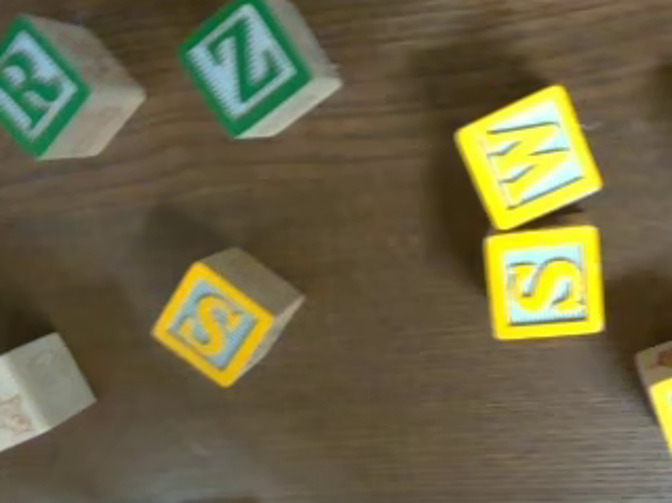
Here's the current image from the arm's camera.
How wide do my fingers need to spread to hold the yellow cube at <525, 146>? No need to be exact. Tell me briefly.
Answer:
The estimated width of the yellow cube at <525, 146> is 0.03 metres.
